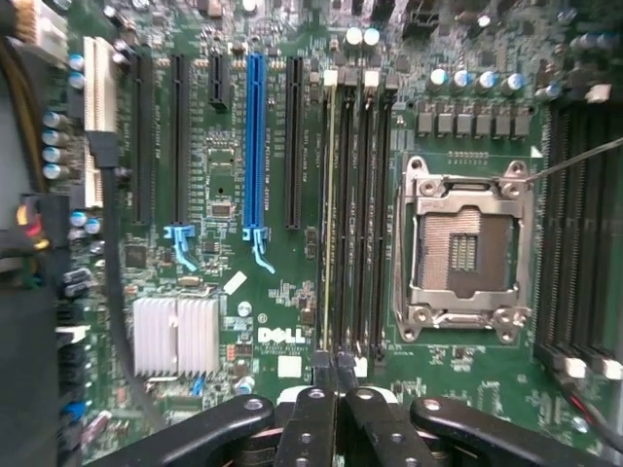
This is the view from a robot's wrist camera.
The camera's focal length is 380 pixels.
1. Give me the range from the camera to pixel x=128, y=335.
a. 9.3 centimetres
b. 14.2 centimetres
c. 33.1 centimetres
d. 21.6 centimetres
d. 21.6 centimetres
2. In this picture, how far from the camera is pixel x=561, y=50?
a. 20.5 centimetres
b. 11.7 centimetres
a. 20.5 centimetres
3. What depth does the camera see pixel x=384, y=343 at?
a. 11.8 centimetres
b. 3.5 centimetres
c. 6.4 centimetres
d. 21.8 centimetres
d. 21.8 centimetres
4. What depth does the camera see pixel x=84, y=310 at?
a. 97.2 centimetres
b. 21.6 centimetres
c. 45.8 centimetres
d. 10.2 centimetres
b. 21.6 centimetres
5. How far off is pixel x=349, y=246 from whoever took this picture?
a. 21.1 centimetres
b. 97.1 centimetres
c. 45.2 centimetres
a. 21.1 centimetres
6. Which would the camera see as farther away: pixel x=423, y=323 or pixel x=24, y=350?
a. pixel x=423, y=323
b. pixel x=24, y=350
a. pixel x=423, y=323
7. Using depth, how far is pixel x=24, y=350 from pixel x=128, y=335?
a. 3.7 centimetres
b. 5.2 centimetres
b. 5.2 centimetres
